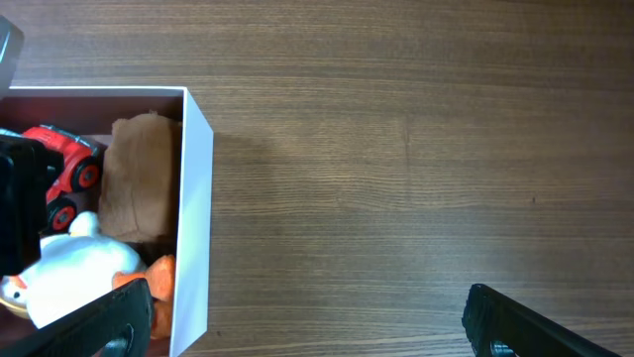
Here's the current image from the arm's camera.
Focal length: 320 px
What distance along the pointing axis separates the jaws from the white duck seen at (66, 279)? Use millimeters. Answer in a sentence.
The axial distance from the jaws to the white duck seen at (66, 279) is 105 mm.
my fingertips and the brown toy seen at (142, 157): how far apart? Use millimeters. Answer in a sentence.
The brown toy seen at (142, 157) lies roughly 198 mm from the fingertips.
I'm aiming for the white duck seen at (66, 279): left or right from here? Answer in a sentence.
Aligning the TCP with the white duck seen at (66, 279) requires a shift to the left.
